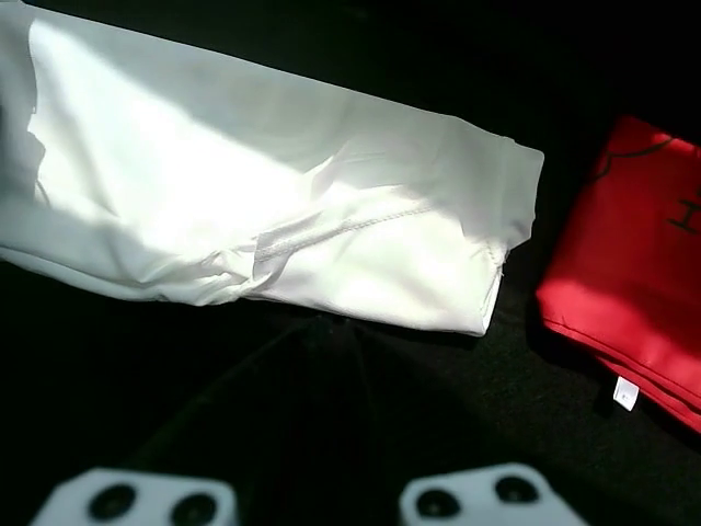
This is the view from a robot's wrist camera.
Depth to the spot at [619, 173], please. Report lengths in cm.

29.4 cm or so.

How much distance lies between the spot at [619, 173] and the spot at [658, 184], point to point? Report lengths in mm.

Straight line: 24 mm.

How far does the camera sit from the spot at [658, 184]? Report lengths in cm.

The camera is 29.3 cm from the spot at [658, 184].

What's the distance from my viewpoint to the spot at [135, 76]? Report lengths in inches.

Roughly 11.2 in from the viewpoint.

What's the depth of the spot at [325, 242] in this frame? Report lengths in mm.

Close to 284 mm.

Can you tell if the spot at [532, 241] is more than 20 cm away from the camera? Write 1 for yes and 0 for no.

1

